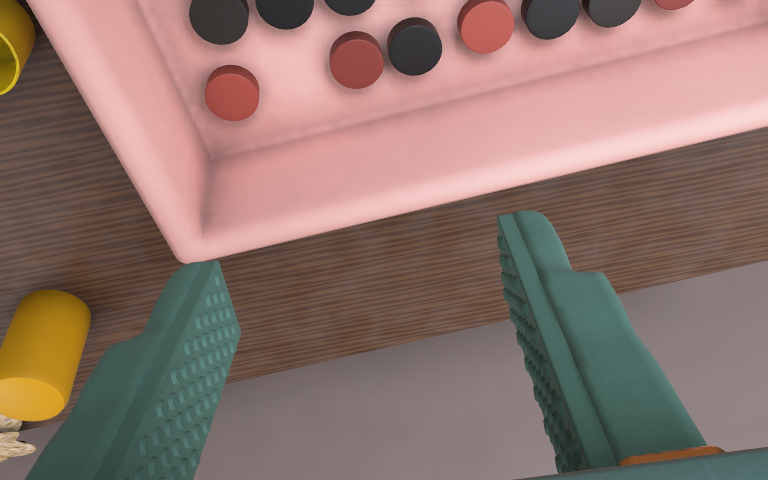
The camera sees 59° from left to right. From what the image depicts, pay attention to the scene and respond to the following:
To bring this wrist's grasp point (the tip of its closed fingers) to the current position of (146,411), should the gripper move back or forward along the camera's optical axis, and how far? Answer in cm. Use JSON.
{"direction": "back", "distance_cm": 4.7}

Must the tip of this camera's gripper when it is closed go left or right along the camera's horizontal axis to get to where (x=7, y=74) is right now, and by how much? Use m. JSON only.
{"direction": "left", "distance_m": 0.310}

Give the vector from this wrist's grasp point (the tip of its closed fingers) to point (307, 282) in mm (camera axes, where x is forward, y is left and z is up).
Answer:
(657, 86, -42)

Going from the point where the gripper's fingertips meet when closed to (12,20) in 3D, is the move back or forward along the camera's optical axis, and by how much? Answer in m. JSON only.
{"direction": "forward", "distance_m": 0.390}

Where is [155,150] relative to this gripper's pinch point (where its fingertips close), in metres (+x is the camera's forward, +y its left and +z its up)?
(0.355, 0.165, 0.074)

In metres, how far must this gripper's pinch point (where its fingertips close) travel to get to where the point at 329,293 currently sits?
0.68

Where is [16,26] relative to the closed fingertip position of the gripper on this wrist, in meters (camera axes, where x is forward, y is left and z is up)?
(0.392, 0.288, 0.178)

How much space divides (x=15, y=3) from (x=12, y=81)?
2.70 inches

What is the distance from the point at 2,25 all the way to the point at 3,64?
0.224 ft

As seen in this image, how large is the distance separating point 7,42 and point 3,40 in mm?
61

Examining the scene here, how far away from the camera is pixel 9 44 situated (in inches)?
20.70

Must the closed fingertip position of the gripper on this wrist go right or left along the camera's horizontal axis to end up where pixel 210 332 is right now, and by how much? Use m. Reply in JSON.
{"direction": "left", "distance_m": 0.030}

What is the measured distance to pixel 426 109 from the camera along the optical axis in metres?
0.63

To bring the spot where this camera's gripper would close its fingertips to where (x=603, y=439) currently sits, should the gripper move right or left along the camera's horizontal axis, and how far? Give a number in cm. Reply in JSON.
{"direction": "right", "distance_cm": 3.1}

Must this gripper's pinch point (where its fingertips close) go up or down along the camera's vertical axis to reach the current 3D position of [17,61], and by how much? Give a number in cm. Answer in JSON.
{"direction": "up", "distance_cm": 14.8}

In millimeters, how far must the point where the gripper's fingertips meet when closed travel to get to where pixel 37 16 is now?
384

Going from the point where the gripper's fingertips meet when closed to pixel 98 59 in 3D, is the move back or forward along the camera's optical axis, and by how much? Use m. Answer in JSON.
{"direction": "forward", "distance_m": 0.301}

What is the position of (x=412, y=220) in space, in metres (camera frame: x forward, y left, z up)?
(0.765, -0.032, 0.022)

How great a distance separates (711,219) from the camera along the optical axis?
0.81m

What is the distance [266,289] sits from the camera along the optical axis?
80.9 cm
